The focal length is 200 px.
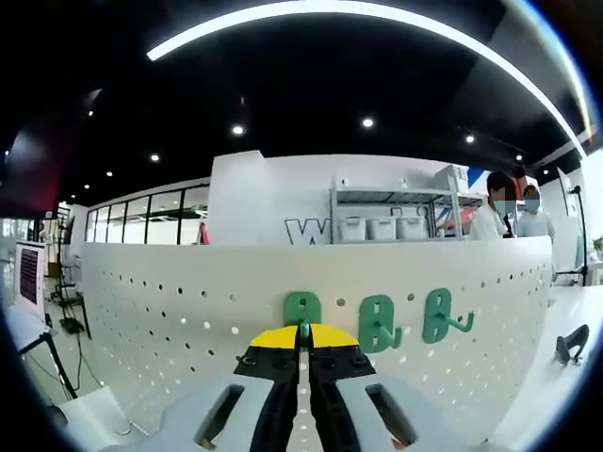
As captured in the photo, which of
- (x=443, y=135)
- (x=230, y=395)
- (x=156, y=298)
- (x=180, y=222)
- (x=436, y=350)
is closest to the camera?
(x=230, y=395)

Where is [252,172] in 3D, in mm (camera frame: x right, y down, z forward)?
(-709, -830, 2591)

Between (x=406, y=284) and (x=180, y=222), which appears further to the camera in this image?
(x=180, y=222)

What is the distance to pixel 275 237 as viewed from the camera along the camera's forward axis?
2588 millimetres

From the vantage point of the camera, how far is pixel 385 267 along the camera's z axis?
12.6cm

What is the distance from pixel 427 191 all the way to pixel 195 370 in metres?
2.441

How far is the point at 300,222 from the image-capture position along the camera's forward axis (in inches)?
102.51

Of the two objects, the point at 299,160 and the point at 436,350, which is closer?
the point at 436,350

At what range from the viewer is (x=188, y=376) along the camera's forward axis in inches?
5.08

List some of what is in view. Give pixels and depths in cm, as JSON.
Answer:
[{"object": "green hook assembly", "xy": [301, 312], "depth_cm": 12.7}, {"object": "white perforated mounting plate", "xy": [170, 301], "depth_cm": 13.8}]

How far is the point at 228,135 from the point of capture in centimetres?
253.9

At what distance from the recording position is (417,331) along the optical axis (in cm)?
11.8

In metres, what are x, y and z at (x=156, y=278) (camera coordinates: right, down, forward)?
(-0.134, 0.041, 0.142)

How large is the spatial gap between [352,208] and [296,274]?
2.545 metres

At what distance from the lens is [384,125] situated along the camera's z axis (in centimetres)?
233.0

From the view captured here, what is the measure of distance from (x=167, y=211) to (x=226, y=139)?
2044 millimetres

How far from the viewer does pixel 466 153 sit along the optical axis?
2408 mm

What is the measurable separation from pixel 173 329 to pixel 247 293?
0.088 metres
